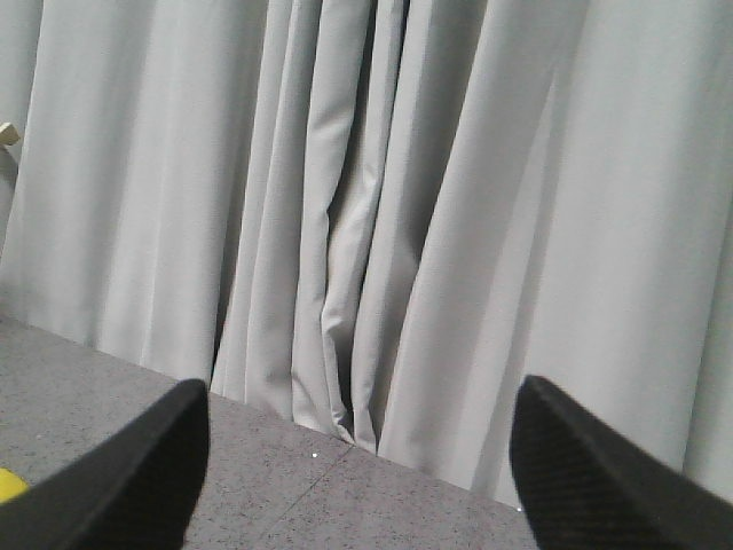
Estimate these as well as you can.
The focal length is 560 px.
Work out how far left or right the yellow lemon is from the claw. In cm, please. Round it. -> left: 22 centimetres
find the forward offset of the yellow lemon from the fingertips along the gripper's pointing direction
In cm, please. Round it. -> 18 centimetres
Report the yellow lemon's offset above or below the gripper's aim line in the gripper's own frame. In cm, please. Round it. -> down: 18 centimetres
